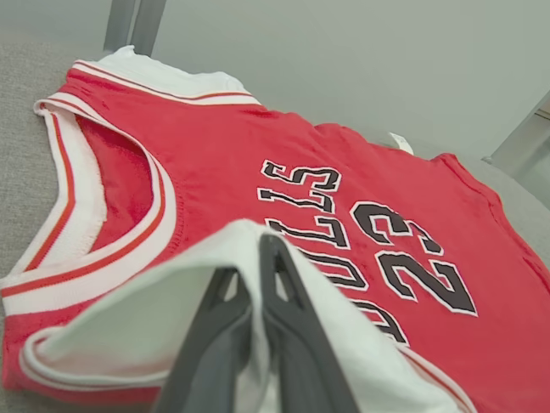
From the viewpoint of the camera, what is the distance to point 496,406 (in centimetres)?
23.1

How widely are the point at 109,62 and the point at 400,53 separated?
0.669m

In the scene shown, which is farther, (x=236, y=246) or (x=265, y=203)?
(x=265, y=203)

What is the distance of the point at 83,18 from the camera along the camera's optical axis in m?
0.616

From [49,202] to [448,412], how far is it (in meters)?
0.199

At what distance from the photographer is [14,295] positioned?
6.12 inches

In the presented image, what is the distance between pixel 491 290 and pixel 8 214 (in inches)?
13.16

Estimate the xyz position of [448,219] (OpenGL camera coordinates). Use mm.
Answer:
(158, -13, -387)

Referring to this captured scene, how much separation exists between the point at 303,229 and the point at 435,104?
0.835 meters

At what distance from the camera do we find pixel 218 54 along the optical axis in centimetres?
73.1

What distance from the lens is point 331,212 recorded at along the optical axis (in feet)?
0.986

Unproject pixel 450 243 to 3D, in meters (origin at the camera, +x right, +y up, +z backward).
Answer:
(0.145, -0.031, -0.352)

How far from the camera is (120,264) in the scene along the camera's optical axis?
180 millimetres

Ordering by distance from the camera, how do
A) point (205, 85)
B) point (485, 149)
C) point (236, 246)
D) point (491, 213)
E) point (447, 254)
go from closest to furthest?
point (236, 246) < point (447, 254) < point (205, 85) < point (491, 213) < point (485, 149)

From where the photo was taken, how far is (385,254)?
0.293 m

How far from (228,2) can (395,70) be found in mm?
386

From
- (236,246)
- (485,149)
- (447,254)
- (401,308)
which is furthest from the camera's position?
(485,149)

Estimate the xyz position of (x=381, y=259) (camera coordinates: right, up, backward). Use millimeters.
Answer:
(73, -37, -287)

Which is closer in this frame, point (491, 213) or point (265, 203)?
point (265, 203)

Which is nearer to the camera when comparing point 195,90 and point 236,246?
point 236,246

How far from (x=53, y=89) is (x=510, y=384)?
35.8 cm

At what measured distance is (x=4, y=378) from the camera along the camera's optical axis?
13.8 centimetres

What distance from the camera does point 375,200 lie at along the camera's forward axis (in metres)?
0.338
